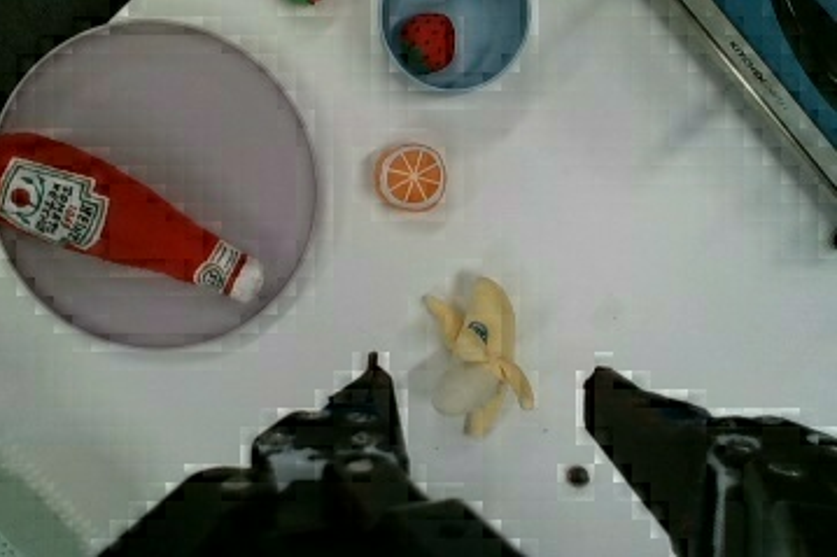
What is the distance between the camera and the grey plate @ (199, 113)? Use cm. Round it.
The depth is 57 cm.

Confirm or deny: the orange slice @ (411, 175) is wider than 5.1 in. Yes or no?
No

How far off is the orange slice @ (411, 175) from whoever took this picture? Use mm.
It's roughly 559 mm from the lens.

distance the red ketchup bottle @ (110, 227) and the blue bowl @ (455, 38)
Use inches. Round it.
Approximately 12 in.

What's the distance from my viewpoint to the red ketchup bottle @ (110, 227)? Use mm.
Maybe 505 mm.

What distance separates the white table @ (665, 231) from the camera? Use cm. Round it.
It's roughly 56 cm from the lens.

